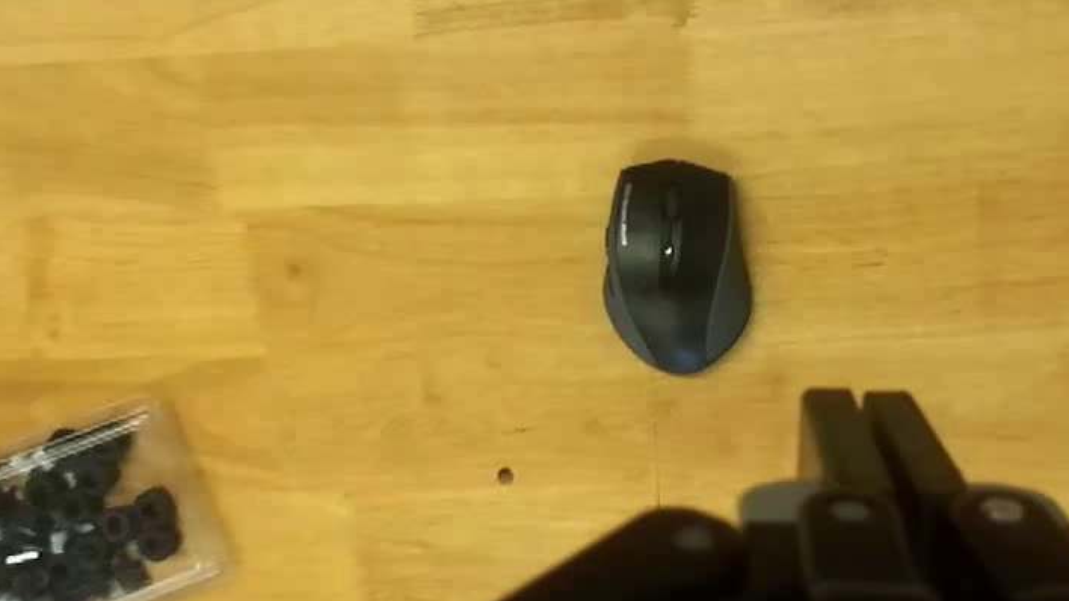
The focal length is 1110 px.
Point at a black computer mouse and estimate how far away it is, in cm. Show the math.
Position in the image: (677, 263)
Edges: (677, 160), (677, 373)
Apparent size = 373 - 160 = 213 px
Physical size ≈ 10.3 cm
Distance from the camera = focal length × physical size / apparent size = 1110 × 10.3 / 213 = 53.7 cm
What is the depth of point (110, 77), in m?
0.56
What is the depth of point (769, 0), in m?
0.51
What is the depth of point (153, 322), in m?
0.59
